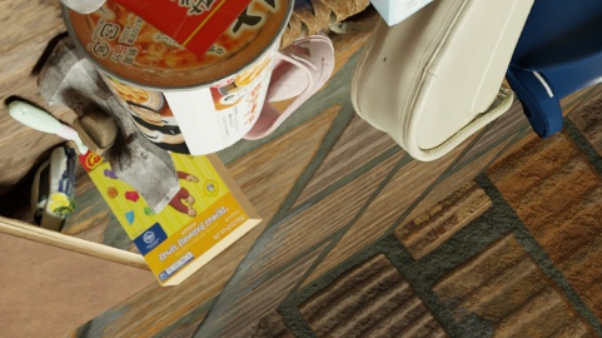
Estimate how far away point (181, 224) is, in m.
0.91
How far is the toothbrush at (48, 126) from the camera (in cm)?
82.2
